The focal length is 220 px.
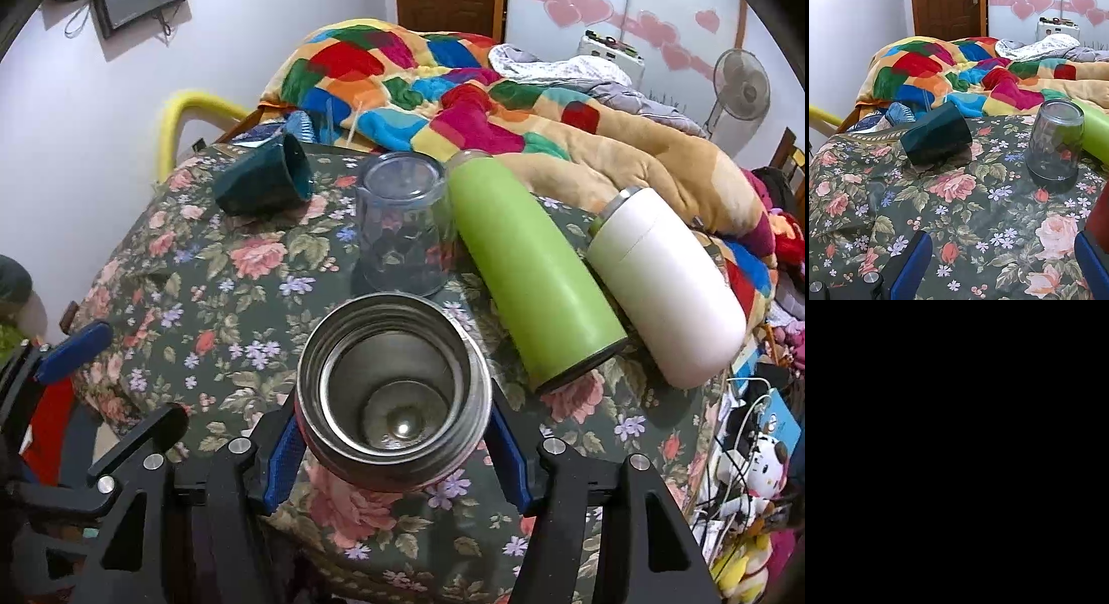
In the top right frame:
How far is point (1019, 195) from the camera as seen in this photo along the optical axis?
0.246m

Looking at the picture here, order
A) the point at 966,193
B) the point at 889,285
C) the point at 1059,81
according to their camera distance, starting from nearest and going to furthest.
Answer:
1. the point at 889,285
2. the point at 966,193
3. the point at 1059,81

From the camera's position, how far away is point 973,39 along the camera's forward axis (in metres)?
1.053

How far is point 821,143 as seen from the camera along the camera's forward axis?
4.095ft

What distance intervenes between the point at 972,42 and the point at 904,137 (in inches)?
35.40

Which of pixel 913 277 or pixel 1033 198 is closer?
pixel 913 277

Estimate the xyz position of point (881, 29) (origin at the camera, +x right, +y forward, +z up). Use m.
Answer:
(-0.873, 1.899, 1.262)

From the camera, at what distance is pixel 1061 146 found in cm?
22.5

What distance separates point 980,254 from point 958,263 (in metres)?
0.024

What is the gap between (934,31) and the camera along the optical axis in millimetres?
2522

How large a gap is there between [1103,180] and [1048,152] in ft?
0.308

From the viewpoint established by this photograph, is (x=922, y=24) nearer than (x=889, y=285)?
No

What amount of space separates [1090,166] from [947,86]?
0.527 meters

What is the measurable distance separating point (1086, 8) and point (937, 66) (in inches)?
72.63

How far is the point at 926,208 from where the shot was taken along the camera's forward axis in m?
0.257

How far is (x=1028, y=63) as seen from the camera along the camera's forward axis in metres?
0.780

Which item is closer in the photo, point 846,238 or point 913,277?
point 913,277

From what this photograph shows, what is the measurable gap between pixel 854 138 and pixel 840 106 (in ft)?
3.536

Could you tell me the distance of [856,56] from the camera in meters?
1.590

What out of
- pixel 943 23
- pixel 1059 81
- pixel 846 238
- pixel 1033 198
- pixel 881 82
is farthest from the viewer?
pixel 943 23

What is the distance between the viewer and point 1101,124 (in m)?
0.242

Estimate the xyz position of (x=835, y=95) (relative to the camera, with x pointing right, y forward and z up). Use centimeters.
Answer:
(-93.1, 137.9, 42.5)

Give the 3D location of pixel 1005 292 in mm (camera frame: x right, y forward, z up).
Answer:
(38, 165, -131)
